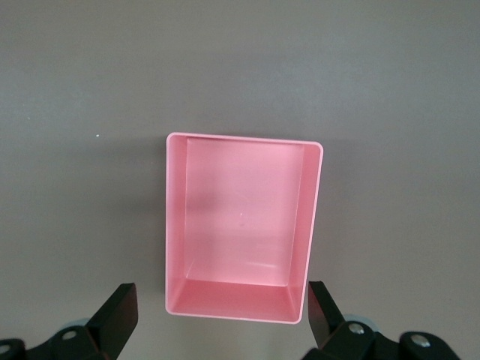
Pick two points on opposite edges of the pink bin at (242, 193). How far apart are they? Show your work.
True size ≈ 32.8 cm
Edge pixels: (232, 318), (245, 137)
Size in pixels = √((245 − 232)² + (318 − 137)²) = 181 px
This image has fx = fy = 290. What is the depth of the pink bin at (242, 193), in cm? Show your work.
Depth = focal length × true size ÷ size in pixels = 290 × 32.8 ÷ 181 = 52.6 cm
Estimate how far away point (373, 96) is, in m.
0.515
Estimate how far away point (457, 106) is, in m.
0.514
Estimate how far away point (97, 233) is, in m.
0.591
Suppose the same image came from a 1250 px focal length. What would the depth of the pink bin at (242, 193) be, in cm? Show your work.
Depth = focal length × true size ÷ size in pixels = 1250 × 32.8 ÷ 181 = 226.5 cm
